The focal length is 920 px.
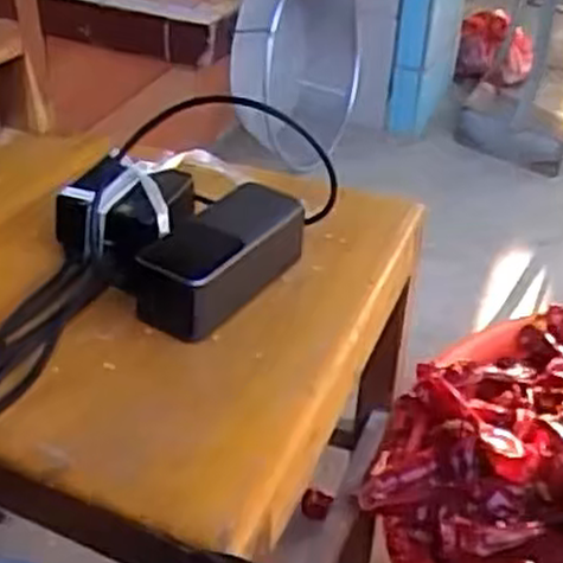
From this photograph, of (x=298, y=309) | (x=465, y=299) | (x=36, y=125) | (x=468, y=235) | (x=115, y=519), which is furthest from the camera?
(x=468, y=235)

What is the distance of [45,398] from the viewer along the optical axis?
55.1cm

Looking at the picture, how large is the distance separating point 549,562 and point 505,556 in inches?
1.22

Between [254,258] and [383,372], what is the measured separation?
238 millimetres

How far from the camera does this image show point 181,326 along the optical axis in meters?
0.597

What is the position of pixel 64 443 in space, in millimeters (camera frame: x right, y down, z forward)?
(-119, 88, 519)

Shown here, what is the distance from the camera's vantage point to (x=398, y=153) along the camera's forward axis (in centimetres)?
177.1

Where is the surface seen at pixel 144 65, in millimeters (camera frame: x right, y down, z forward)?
(-237, -373, 1564)

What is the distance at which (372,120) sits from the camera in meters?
1.804

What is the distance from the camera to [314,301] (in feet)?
2.069

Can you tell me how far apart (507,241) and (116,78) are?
2.449 ft

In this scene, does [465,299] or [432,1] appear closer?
[465,299]

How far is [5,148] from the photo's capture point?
821mm

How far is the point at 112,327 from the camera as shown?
23.69 inches

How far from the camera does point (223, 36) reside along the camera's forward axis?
4.915ft

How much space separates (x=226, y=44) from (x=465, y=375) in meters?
0.844

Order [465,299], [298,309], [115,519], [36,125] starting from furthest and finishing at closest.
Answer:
1. [465,299]
2. [36,125]
3. [298,309]
4. [115,519]

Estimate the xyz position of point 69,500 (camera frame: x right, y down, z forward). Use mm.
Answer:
(-111, 114, 501)

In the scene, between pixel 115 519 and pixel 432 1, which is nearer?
pixel 115 519

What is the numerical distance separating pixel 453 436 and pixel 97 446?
339 millimetres

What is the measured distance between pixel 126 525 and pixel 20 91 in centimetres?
45.5

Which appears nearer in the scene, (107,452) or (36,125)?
(107,452)

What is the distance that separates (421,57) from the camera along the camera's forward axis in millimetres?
1732
